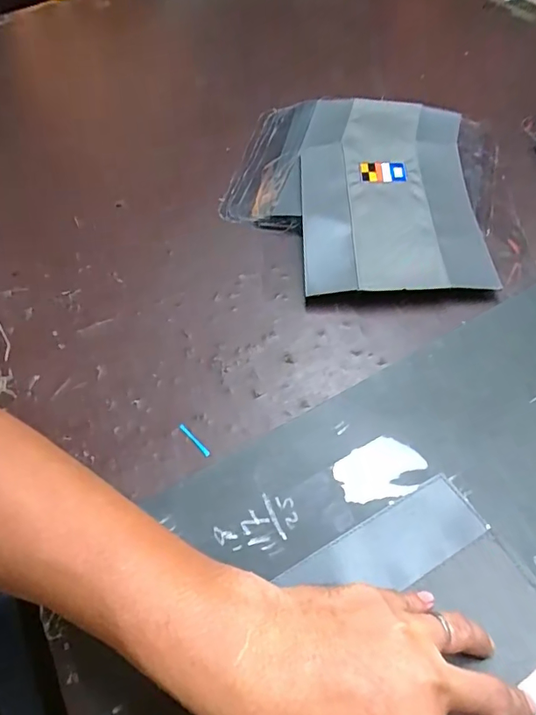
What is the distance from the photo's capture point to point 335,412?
0.398 m

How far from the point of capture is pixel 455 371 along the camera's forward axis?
0.414 metres

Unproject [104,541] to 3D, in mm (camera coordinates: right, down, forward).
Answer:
(-77, 87, 236)

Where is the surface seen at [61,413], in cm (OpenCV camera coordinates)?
(-17.6, 4.7, 42.6)

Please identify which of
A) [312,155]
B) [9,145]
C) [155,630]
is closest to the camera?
[155,630]

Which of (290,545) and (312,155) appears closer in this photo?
(290,545)

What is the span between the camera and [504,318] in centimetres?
44.1

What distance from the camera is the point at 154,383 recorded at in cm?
42.9

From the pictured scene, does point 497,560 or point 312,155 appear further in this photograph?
point 312,155

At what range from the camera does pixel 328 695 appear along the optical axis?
8.27 inches

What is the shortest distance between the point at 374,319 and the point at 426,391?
0.082 m

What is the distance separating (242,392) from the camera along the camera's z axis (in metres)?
0.417

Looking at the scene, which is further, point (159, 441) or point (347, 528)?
point (159, 441)

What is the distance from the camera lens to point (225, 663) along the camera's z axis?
20.8cm

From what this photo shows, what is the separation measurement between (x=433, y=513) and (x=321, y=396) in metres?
0.121

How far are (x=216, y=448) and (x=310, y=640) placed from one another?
7.37 inches

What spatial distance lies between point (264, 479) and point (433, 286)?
0.734 ft

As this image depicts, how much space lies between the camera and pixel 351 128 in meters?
0.588

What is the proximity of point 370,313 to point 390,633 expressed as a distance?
27.7 cm

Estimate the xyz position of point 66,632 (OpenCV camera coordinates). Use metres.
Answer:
(-0.131, 0.178, 0.323)

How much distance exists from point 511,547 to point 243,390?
0.737 feet

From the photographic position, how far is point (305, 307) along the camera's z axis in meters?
0.460

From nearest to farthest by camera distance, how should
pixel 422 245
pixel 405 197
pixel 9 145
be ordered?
pixel 422 245 → pixel 405 197 → pixel 9 145
